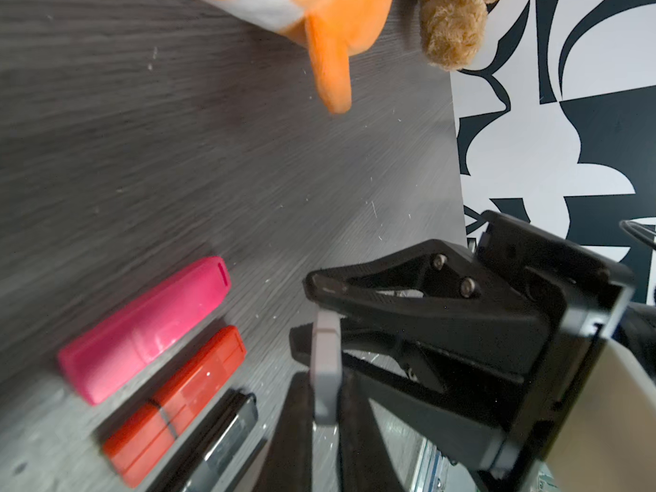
[request] 0.7 centimeters wide hole, the red drive at (140, 442) pass or not
Return a boolean.
[reply] False
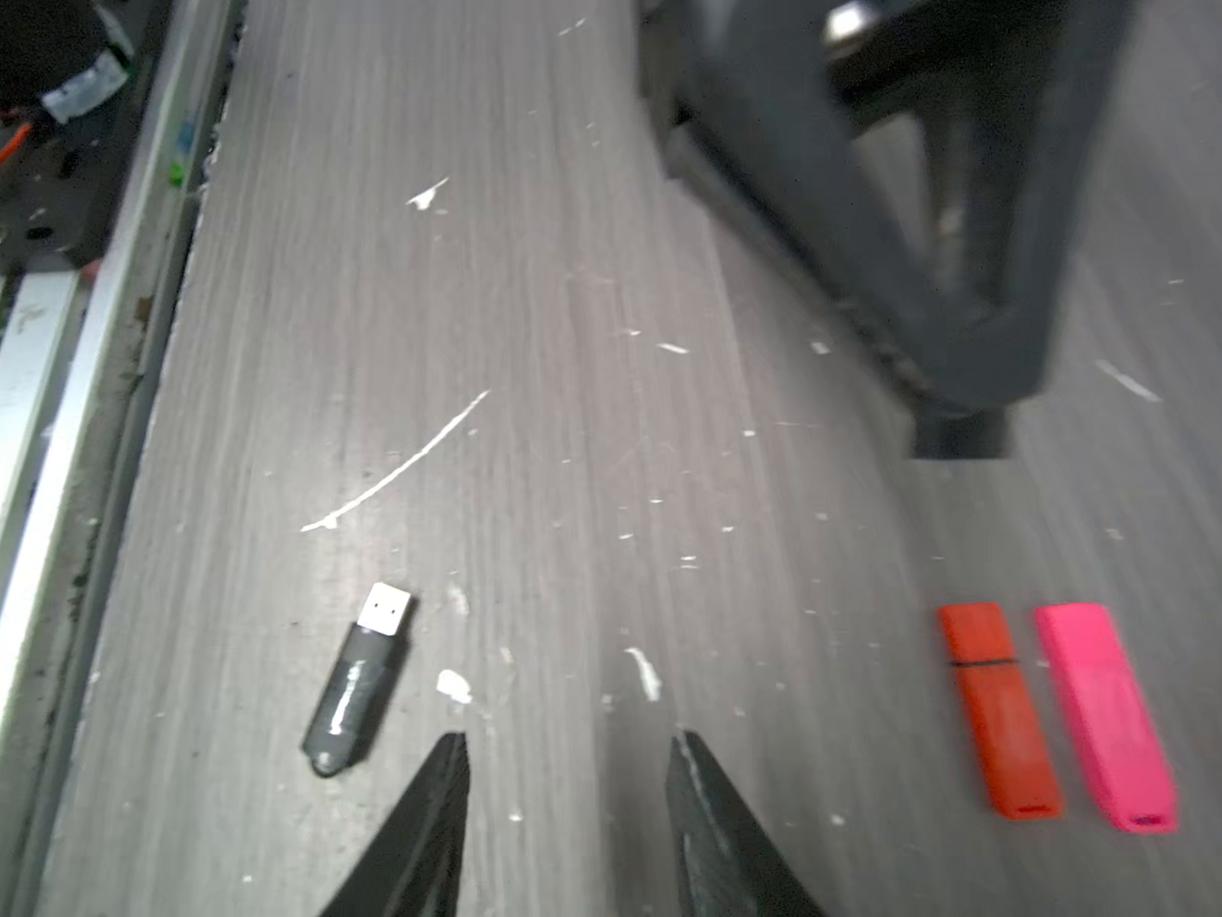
[request] 3 centimeters wide hole, the usb drive at (347, 714) pass or not
Return a boolean.
[reply] True
